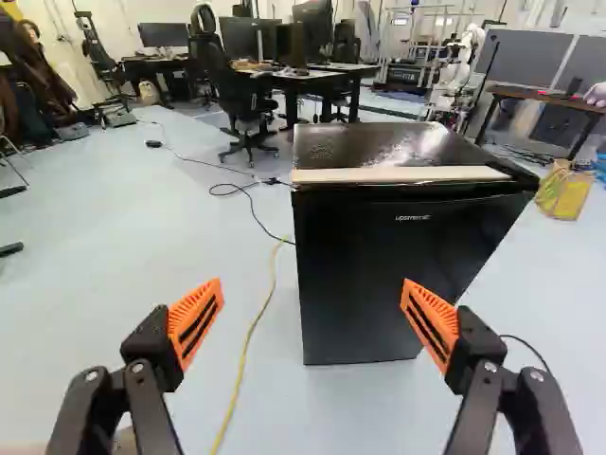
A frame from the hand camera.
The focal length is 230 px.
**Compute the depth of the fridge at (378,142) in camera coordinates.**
58.0 centimetres.

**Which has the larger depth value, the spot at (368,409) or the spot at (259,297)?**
The spot at (259,297).

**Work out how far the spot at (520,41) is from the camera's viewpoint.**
221.9 centimetres.

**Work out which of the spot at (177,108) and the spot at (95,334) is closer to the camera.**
The spot at (95,334).

